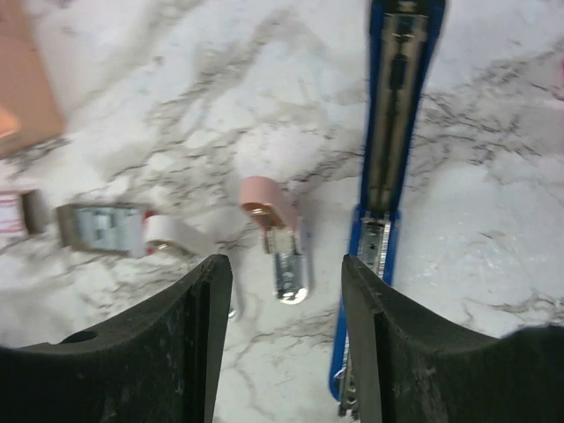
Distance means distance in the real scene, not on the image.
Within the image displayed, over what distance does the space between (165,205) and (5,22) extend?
17.4cm

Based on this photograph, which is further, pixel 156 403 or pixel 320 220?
pixel 320 220

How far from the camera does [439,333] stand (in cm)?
7.1

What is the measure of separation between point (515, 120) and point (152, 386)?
9.59 inches

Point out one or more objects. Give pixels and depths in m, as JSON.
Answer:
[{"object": "stapler", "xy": [398, 97], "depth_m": 0.157}, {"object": "staples", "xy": [103, 227], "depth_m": 0.312}]

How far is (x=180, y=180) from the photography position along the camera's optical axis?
0.967 ft

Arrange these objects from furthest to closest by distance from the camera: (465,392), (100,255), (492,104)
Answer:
1. (100,255)
2. (492,104)
3. (465,392)

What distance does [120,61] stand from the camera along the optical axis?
0.954 feet

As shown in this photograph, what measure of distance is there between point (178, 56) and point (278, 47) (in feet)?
0.25

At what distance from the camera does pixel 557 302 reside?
23.7 cm

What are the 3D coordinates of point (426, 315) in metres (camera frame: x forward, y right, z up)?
(0.085, 0.033, -0.024)

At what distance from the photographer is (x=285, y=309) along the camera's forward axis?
290 mm

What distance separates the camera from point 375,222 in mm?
230

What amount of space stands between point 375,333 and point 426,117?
19.5 centimetres

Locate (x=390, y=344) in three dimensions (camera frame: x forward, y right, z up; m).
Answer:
(0.069, 0.020, -0.024)

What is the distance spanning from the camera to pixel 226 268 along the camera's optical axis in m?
0.14

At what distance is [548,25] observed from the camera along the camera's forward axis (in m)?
0.21

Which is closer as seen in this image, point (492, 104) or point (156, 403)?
point (156, 403)
